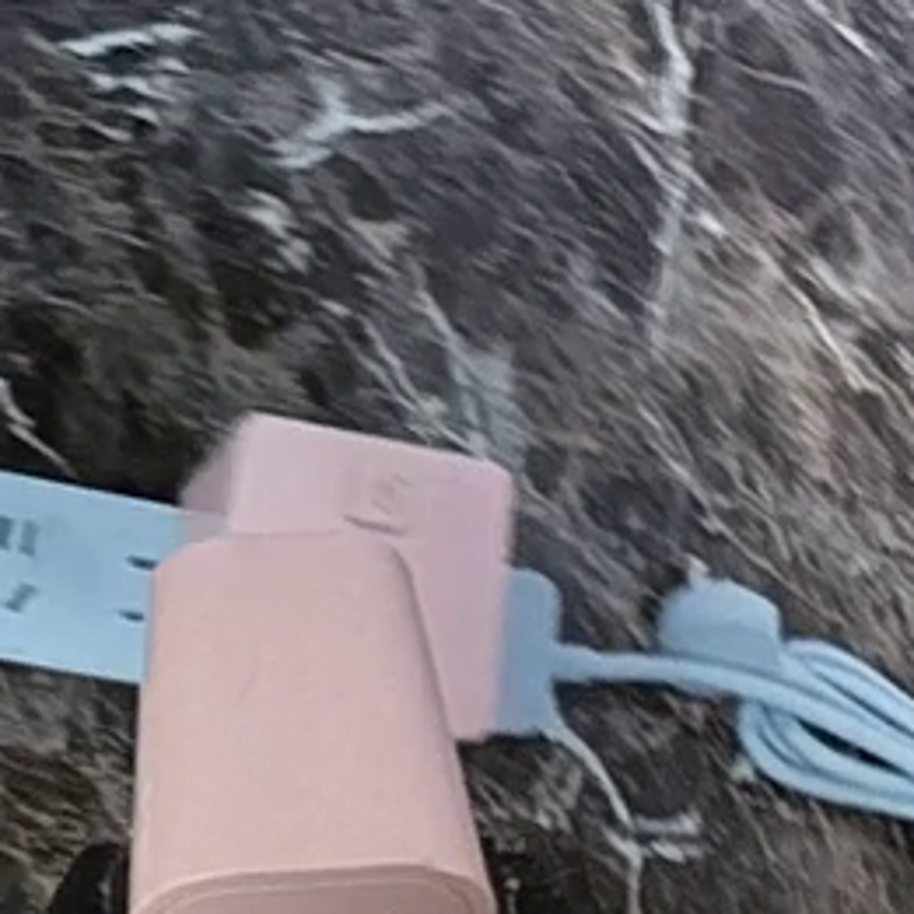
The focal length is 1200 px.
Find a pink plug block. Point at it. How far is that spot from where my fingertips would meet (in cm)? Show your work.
Where the fingertips would meet: at (315, 903), depth ≈ 9.4 cm
Pink plug block: at (285, 474), depth ≈ 23.4 cm
Ahead = object depth - fingertip depth = 23.4 - 9.4 = 14.0 cm
Right of the fingertips ≈ -0.5 cm
Down from the fingertips ≈ -1.6 cm
Total distance = sqrt(ahead^2 + right^2 + down^2) = sqrt(14.0^2 + (-0.5)^2 + (-1.6)^2) = 14.1 cm
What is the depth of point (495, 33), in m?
0.408
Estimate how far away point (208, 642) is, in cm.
9.8
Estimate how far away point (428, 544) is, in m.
0.238
